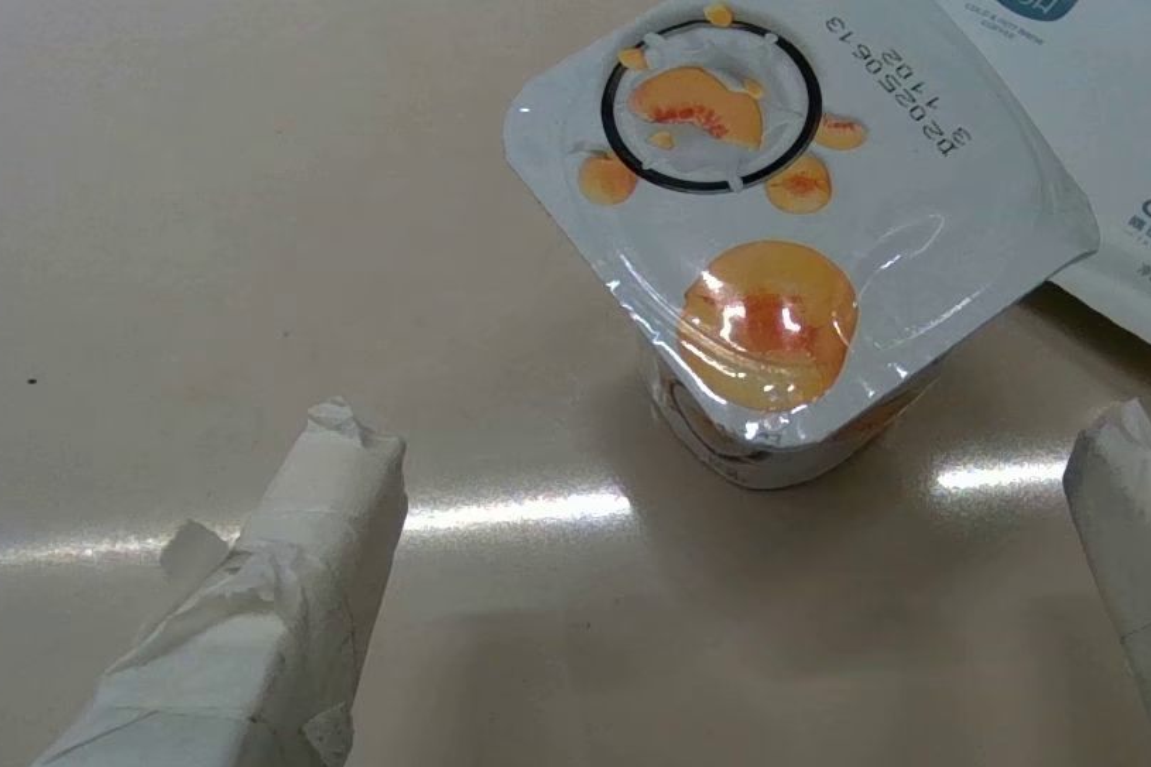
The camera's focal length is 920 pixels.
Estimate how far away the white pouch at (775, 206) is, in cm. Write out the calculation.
Actual size ~ 5.9 cm
Endpoints: (628, 313), (981, 57)
Size in the image = sqrt((981 - 628)**2 + (313 - 57)**2) = 436 px
Depth = focal length * actual size / size in the image = 920 * 5.9 / 436 = 12.4 cm
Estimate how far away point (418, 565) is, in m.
0.170
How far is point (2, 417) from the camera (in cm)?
18.3
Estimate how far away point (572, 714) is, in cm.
16.1
